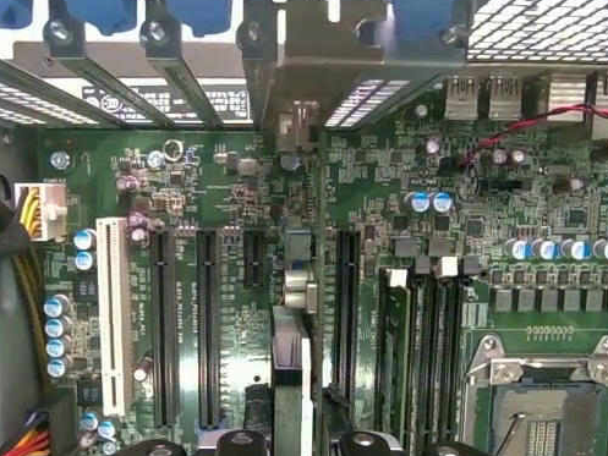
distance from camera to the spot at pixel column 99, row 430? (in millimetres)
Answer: 207 millimetres
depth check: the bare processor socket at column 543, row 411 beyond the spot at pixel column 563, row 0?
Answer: yes
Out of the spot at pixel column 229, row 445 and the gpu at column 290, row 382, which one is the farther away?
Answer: the gpu at column 290, row 382
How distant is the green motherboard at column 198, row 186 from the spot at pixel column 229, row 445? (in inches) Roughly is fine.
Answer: 5 inches
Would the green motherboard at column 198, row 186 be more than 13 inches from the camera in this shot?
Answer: no
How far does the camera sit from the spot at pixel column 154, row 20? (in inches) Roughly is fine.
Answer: 4 inches
